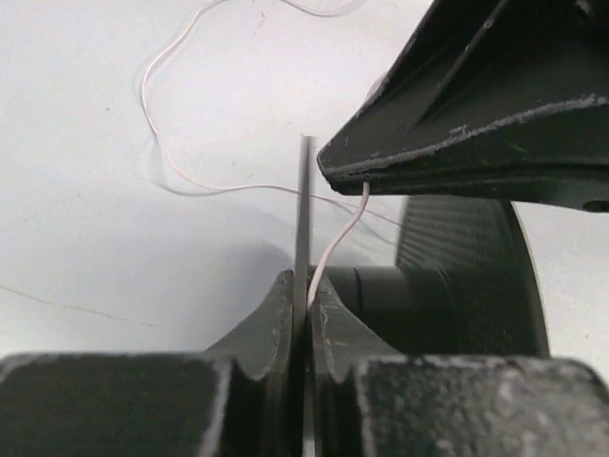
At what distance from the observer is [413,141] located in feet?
0.34

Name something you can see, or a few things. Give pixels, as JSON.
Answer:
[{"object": "cable", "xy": [336, 240]}]

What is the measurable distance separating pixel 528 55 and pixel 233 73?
0.30 meters

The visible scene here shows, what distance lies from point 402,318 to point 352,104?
246 mm

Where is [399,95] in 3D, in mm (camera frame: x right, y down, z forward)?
(27, -37, 115)

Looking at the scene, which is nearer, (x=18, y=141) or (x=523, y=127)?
(x=523, y=127)

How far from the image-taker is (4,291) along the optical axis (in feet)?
0.93

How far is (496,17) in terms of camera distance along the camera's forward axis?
0.09 meters

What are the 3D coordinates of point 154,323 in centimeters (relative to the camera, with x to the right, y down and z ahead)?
(-10.3, 6.5, 28.5)

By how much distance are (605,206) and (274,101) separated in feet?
0.97

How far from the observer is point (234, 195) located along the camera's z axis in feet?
1.05

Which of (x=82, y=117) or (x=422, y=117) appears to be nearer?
(x=422, y=117)

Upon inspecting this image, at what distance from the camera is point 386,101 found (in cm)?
11.8

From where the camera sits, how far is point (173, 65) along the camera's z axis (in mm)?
353

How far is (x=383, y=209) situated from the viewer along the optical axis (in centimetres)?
32.8

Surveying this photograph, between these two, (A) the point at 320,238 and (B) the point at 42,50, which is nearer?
(A) the point at 320,238

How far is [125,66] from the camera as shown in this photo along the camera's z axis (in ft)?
1.14

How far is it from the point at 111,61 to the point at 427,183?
336 millimetres
